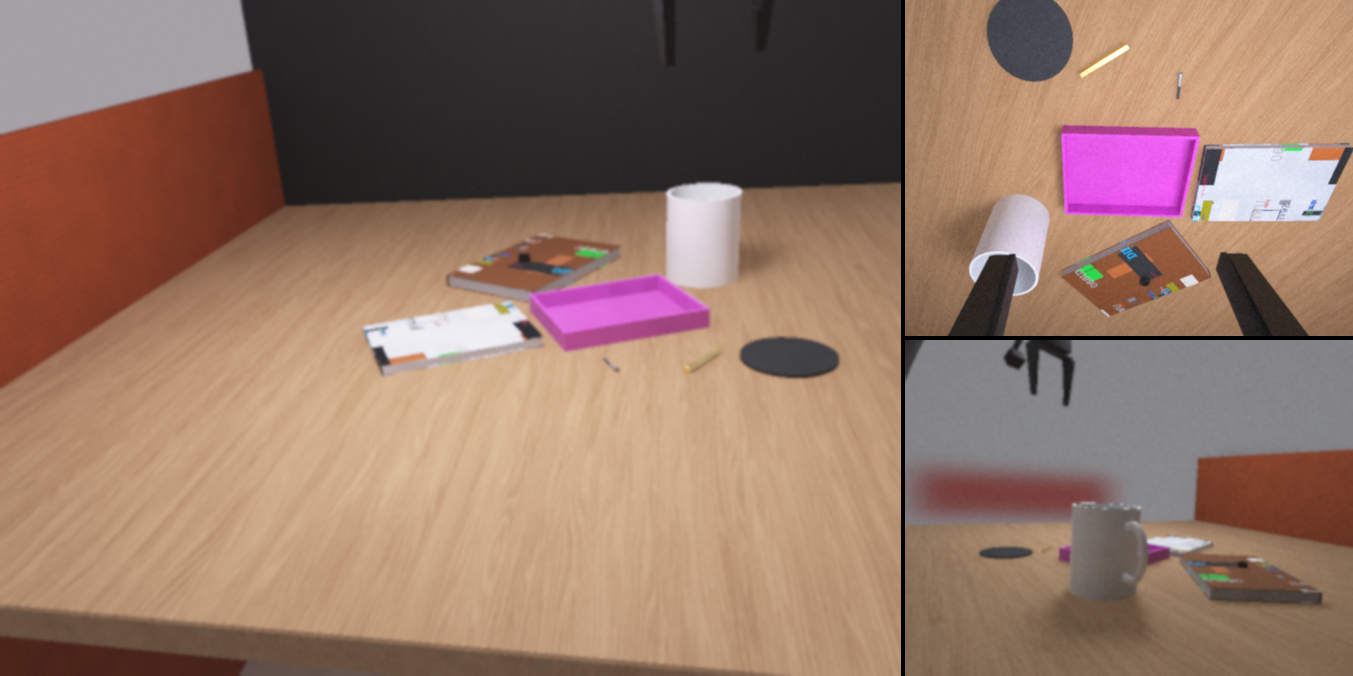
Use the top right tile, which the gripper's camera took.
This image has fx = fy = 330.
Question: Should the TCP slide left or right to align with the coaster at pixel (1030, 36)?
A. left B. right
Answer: A. left

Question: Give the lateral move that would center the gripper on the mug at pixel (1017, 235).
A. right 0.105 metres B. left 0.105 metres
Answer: B. left 0.105 metres

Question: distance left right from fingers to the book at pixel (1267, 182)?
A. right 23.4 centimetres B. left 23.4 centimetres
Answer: A. right 23.4 centimetres

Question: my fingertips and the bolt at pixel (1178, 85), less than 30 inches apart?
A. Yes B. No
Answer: A. Yes

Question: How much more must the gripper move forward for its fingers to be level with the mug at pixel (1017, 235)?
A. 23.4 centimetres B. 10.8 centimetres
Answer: A. 23.4 centimetres

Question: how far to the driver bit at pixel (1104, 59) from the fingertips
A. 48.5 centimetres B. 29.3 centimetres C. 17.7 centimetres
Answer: B. 29.3 centimetres

